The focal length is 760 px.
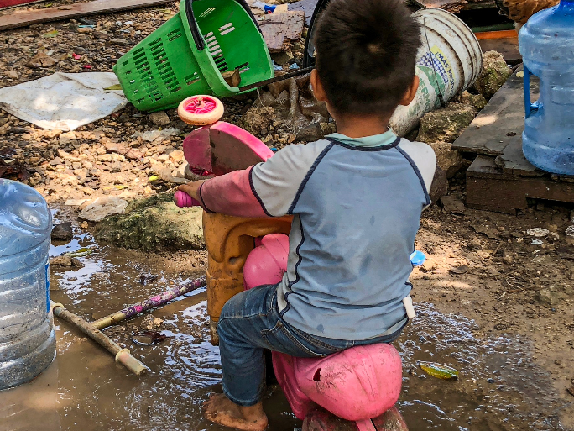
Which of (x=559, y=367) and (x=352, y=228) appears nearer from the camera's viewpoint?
(x=352, y=228)

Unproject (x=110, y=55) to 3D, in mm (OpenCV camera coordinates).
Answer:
(-1629, -1478, 6922)

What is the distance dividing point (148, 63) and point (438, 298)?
299cm

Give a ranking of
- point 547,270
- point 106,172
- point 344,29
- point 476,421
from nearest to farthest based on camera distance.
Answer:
point 344,29 → point 476,421 → point 547,270 → point 106,172

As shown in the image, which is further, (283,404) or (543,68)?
(543,68)

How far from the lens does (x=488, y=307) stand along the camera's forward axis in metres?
3.66

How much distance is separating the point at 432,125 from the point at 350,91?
9.85 feet

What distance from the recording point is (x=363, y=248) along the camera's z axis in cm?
222

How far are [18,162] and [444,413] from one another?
340cm

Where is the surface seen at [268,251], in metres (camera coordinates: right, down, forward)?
(-0.06, 0.13, 2.65)

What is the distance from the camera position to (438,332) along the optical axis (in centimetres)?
348

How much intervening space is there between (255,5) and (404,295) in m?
5.87

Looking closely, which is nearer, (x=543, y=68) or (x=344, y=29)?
(x=344, y=29)

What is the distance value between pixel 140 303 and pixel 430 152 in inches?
69.3

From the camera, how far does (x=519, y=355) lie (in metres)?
3.30

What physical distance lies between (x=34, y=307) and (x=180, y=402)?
0.72m

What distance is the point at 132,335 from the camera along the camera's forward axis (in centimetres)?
341

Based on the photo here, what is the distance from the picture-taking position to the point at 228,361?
107 inches

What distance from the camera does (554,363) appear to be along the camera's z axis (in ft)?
10.6

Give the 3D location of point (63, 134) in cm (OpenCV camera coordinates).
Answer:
(-164, -59, 546)

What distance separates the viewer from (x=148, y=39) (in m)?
5.63

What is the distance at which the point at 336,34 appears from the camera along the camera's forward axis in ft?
6.95

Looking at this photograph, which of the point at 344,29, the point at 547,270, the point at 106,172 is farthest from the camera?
the point at 106,172
